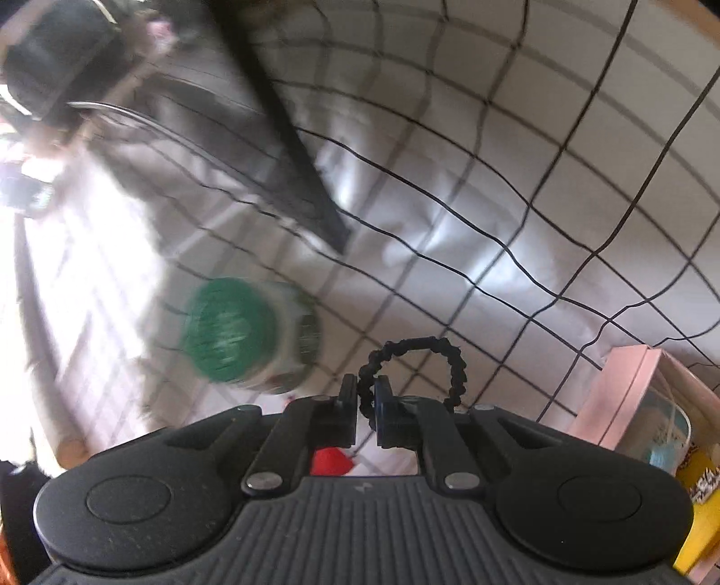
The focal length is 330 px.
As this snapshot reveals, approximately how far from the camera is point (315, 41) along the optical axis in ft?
0.698

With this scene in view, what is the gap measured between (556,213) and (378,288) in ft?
0.441

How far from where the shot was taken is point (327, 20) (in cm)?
18.7

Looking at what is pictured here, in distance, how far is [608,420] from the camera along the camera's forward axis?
143 mm

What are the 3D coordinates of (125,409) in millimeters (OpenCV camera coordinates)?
(-265, 130, 304)

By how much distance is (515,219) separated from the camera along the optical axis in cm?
18.6

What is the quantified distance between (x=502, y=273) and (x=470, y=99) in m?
0.115

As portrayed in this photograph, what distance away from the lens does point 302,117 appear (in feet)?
0.829

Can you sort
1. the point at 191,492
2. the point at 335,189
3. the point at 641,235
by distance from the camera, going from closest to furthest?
the point at 191,492
the point at 641,235
the point at 335,189

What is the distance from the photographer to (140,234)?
0.279 metres

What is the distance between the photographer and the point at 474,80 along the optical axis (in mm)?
156

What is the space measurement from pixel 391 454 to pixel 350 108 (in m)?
0.253

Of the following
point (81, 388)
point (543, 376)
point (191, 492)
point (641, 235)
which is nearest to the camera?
point (191, 492)

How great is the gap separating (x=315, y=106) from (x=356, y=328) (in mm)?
180

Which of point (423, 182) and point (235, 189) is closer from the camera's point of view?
point (423, 182)

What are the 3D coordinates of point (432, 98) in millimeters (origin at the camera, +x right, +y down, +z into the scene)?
(47, -125, 184)

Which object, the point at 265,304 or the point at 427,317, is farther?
the point at 427,317

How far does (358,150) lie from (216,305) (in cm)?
14.4

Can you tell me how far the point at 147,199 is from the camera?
0.919 feet

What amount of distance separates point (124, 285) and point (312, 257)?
0.697ft

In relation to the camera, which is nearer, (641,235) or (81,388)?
(641,235)

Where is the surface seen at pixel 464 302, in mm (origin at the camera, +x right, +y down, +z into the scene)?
(74, 5, 228)

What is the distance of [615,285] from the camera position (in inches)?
6.22
